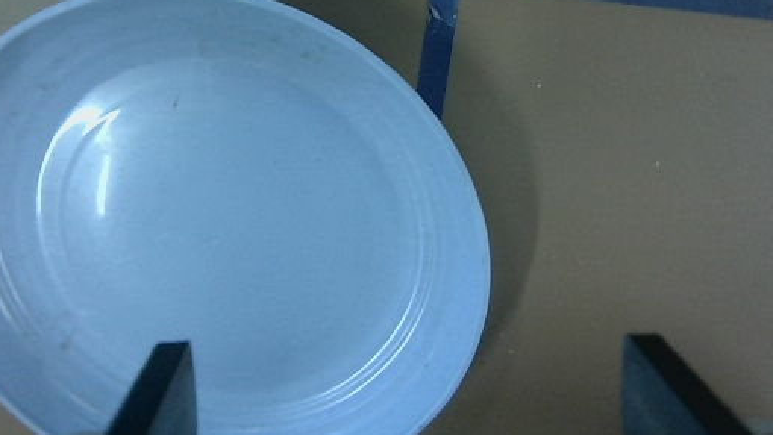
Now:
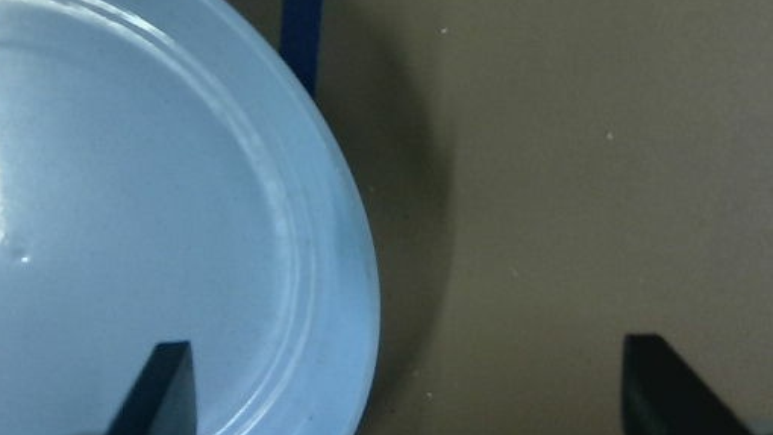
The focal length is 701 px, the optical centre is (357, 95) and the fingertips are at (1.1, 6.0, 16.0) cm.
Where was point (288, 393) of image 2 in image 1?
[408, 347]
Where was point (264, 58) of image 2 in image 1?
[412, 101]
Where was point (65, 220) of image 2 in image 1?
[248, 215]
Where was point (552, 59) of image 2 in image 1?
[617, 107]
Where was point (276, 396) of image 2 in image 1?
[399, 349]
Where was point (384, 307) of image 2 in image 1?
[491, 287]
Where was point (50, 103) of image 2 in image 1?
[245, 132]
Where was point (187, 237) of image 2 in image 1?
[338, 230]
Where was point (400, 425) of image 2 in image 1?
[488, 373]
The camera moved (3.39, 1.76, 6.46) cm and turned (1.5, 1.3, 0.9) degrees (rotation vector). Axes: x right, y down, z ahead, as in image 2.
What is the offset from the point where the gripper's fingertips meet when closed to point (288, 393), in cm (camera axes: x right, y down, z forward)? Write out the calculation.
Match in image 1: (408, 347)
Lens distortion: small
Corrected for the turn = (408, 347) rotated by (-1.5, -1.3, -0.9) degrees = (397, 367)
Parallax in x = 397 - 288 = 109 px
Pixels from centre = 397 - 357 = 40 px
Depth = (focal length × move right - pixels from centre × move ahead) / parallax = (701 × 3.39 - 40 × 6.46) / 109 = (2376.39 - 258.4) / 109 = 2117.99 / 109 = 19.4 cm
Right of the camera = (x - centre x) × depth / focal length = (288 - 357) × 19.4 / 701 = -1.9 cm
Down from the camera = (y - centre y) × depth / focal length = (393 - 95) × 19.4 / 701 = 8.2 cm
From the fingertips = (right, down, depth) - fingertips = (-1.9, 8.2, 19.4) - (1.1, 6.0, 16.0) = (-3.0, 2.2, 3.4) cm
Between the fingers? no
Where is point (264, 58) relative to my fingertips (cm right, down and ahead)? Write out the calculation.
Match in image 1: (412, 101)
Lens distortion: small
Corrected for the turn = (412, 101) rotated by (-1.5, -1.3, -0.9) degrees = (396, 119)
Parallax in x = 396 - 264 = 132 px
Pixels from centre = 396 - 357 = 39 px
Depth = (focal length × move right - pixels from centre × move ahead) / parallax = (701 × 3.39 - 39 × 6.46) / 132 = (2376.39 - 251.94) / 132 = 2124.45 / 132 = 16.1 cm
Right of the camera = (x - centre x) × depth / focal length = (264 - 357) × 16.1 / 701 = -2.1 cm
Down from the camera = (y - centre y) × depth / focal length = (58 - 95) × 16.1 / 701 = -0.8 cm
From the fingertips = (right, down, depth) - fingertips = (-2.1, -0.8, 16.1) - (1.1, 6.0, 16.0) = (-3.2, -6.8, 0.1) cm
Between the fingers? no
